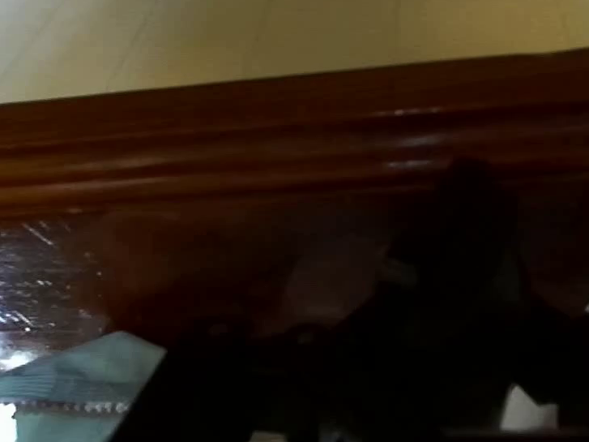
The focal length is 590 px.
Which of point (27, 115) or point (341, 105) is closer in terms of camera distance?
point (341, 105)

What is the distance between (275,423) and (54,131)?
0.385ft

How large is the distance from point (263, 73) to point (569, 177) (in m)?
0.218

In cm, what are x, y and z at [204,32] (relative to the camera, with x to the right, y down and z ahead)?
(-5.6, -11.9, 38.2)

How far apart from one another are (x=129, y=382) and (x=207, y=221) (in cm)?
5.9

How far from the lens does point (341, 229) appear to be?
17.4 cm

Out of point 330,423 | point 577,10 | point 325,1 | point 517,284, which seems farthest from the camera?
point 325,1

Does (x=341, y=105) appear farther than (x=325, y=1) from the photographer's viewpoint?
No

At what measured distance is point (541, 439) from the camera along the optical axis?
0.092m

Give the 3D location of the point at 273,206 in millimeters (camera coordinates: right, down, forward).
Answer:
(-6, -4, 171)

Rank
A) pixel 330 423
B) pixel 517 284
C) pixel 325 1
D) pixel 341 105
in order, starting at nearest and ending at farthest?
pixel 330 423, pixel 517 284, pixel 341 105, pixel 325 1

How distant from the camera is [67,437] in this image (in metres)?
0.185

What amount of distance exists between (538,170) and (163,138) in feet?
0.342

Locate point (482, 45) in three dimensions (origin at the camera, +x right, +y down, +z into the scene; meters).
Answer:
(0.102, -0.095, 0.315)

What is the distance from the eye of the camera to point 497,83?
156 millimetres

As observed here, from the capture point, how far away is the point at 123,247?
0.632 feet

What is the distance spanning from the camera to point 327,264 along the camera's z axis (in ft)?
0.614

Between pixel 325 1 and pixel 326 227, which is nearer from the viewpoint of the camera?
pixel 326 227

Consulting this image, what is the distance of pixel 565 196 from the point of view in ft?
0.516

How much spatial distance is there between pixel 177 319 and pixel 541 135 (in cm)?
14.0

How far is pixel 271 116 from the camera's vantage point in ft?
0.549

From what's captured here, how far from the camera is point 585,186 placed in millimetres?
154

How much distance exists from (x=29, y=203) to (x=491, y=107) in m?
0.137
